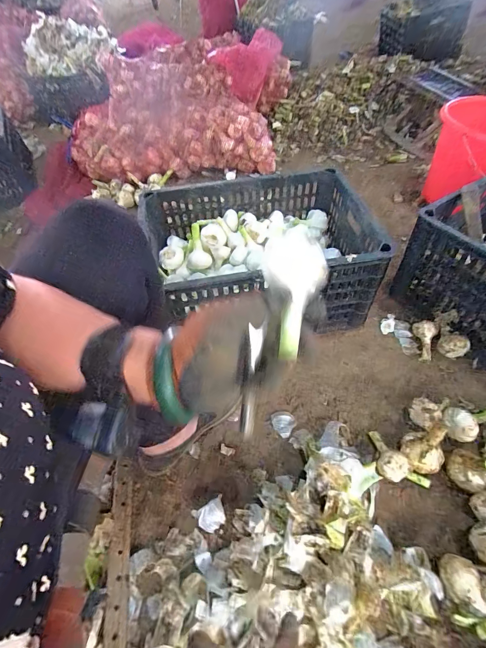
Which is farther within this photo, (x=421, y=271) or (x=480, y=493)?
(x=421, y=271)

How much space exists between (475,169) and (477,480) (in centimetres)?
84.2

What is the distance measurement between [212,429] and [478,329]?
0.538m

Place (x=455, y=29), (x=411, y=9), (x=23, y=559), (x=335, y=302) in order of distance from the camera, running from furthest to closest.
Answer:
(x=455, y=29) > (x=411, y=9) > (x=335, y=302) > (x=23, y=559)

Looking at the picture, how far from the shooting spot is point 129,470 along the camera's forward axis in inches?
22.39

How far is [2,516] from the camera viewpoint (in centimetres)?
16.5

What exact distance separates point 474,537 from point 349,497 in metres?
0.170

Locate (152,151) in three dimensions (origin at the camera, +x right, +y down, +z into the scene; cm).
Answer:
(-30.7, -58.8, 104.4)

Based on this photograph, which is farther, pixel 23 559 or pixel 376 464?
pixel 376 464

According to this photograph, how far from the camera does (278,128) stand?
117.5 centimetres

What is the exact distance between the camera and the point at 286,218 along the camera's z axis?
68.7cm

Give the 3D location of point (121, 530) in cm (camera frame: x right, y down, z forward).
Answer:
(-18.8, 31.9, 51.3)

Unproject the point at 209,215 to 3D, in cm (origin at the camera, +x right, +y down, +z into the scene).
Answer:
(-7.7, -24.8, 70.8)

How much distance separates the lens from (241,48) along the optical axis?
3.665ft

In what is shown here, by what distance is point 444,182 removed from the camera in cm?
97.1

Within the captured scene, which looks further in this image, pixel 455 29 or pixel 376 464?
pixel 455 29

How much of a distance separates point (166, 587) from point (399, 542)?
1.100 ft

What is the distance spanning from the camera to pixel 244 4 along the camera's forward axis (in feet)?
4.737

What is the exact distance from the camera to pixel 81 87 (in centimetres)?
128.0

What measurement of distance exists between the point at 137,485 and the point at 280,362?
34.1 cm

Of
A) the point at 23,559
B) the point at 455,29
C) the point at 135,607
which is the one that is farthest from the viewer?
the point at 455,29

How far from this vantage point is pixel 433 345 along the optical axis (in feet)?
2.113

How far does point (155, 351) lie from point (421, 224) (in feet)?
1.821
